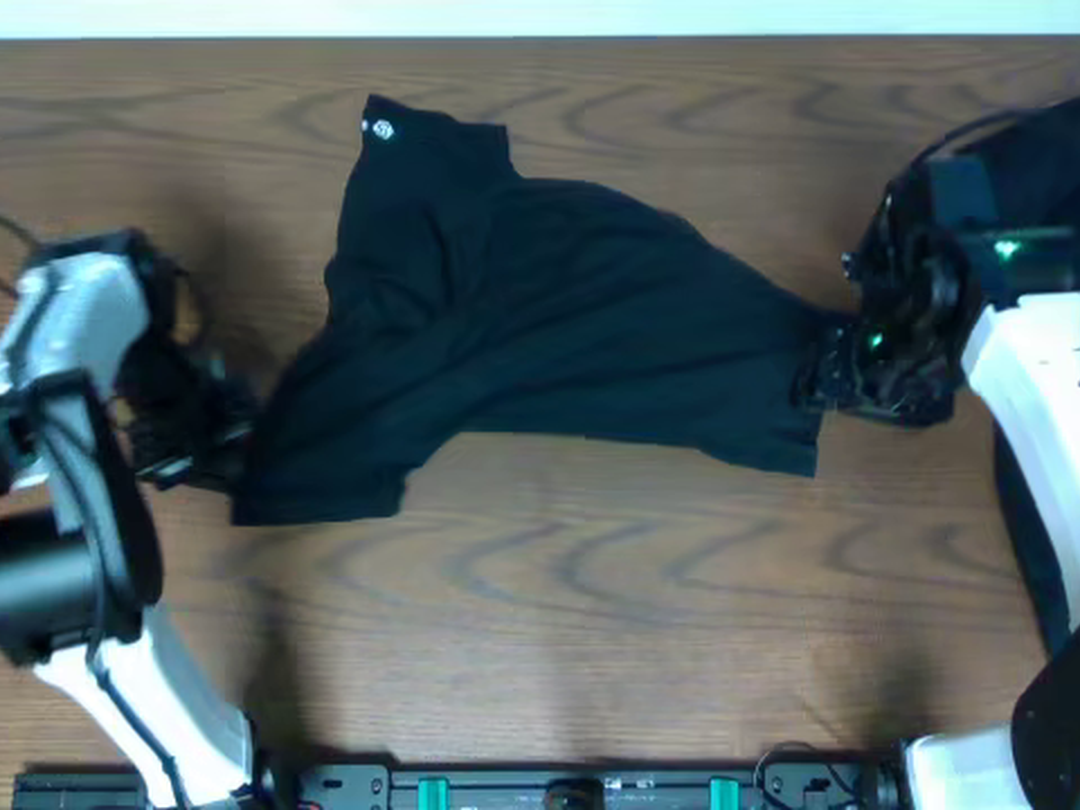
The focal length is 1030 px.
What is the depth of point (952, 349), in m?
0.570
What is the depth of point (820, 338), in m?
0.721
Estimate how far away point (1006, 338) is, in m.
0.521
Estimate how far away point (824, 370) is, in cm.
71.5
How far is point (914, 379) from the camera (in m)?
0.673
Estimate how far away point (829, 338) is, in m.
0.721
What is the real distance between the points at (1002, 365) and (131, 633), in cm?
47.1
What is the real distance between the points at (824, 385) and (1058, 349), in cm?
21.1
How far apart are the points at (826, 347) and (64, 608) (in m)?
0.510
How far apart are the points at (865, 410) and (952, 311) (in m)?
0.170
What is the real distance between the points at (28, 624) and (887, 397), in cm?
54.8
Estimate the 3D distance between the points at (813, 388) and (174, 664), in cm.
45.4
